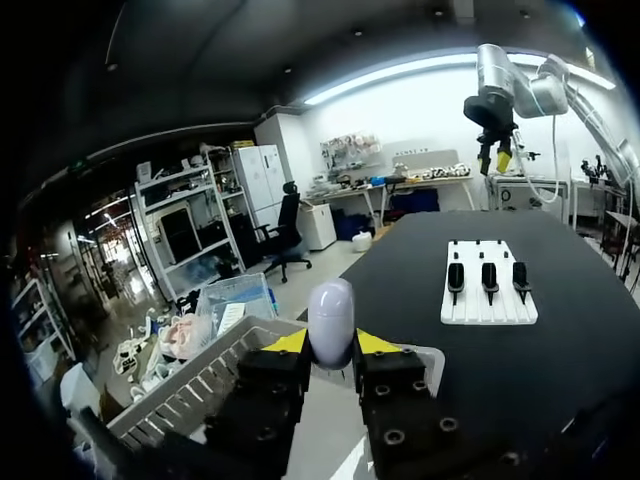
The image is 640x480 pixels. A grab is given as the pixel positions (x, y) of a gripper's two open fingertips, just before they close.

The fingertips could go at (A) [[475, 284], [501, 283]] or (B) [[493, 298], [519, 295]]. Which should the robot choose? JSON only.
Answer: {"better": "A", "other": "finger_hits_object"}

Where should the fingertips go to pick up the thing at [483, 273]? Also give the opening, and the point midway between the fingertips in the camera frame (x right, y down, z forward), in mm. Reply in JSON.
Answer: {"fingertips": [[475, 287], [501, 287]], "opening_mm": 48, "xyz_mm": [246, 58, 270]}

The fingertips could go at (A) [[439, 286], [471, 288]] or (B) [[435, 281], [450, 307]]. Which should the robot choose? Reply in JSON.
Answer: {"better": "A", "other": "slips"}

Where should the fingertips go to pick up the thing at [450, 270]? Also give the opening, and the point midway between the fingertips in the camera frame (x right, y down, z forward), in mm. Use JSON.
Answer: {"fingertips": [[441, 287], [469, 287]], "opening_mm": 50, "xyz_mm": [197, 58, 302]}

